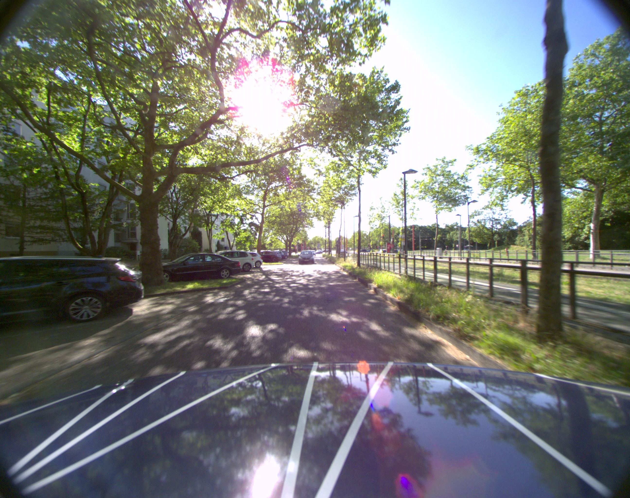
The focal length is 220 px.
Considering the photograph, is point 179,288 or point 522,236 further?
point 522,236

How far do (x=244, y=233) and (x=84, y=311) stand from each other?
45.8 m

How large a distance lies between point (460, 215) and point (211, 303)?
76.1 feet

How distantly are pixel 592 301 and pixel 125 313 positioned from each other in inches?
510

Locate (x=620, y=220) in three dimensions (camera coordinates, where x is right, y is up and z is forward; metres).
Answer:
(40.21, 4.06, 29.25)

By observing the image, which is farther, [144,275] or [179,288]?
[179,288]

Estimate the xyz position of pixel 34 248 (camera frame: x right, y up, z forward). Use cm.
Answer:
(-2480, 26, 1948)

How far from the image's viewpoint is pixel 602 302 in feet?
19.8

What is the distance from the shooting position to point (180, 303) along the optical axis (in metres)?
7.18

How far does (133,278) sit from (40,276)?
58.9 inches

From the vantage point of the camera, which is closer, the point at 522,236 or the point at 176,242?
the point at 176,242

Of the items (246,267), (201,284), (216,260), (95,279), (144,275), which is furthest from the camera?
(246,267)

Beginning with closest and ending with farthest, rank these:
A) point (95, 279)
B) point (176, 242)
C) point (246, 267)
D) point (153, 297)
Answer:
1. point (95, 279)
2. point (153, 297)
3. point (246, 267)
4. point (176, 242)

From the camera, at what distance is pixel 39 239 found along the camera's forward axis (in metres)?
17.6

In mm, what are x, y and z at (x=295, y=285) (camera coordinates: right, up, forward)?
(-968, -1615, 10480)

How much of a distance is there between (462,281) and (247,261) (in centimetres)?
1329

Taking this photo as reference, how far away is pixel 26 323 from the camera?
430cm

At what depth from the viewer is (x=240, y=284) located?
10623 millimetres

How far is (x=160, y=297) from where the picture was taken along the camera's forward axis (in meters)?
7.62

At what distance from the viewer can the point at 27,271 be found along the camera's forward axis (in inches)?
177

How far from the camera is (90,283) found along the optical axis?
16.2 ft

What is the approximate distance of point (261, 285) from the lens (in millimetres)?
10820

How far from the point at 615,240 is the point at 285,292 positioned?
1764 inches
